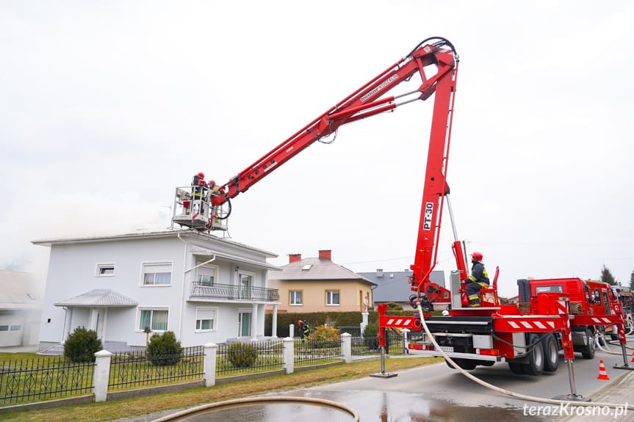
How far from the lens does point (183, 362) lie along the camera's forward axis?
12.9 metres

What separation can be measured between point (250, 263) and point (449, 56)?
678 inches

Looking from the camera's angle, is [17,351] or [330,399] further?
[17,351]

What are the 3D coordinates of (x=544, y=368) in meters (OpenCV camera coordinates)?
(6.05, 4.21, 11.15)

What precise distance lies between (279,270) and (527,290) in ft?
55.5

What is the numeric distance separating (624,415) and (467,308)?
351cm

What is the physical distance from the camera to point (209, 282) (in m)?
23.6

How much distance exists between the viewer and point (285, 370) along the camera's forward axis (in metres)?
12.9

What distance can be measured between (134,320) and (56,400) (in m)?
14.0

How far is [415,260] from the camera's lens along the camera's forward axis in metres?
10.8

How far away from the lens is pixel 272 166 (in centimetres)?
1538

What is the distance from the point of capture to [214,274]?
2453cm

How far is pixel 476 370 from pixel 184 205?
11.5 metres

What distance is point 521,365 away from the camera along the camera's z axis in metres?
10.5

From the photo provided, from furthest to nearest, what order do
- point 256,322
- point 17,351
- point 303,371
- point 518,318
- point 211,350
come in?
point 256,322
point 17,351
point 303,371
point 211,350
point 518,318

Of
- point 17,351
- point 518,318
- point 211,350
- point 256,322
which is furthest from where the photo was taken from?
point 256,322

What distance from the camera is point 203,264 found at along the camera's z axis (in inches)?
858

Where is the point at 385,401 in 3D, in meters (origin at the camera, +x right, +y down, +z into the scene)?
(1.35, 3.76, 8.27)

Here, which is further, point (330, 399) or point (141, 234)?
point (141, 234)

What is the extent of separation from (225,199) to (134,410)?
8.90 metres

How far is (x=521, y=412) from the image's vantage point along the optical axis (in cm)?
720

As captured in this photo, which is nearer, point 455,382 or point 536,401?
point 536,401

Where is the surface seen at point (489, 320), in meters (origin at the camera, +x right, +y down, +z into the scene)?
(3.79, 2.40, 9.19)
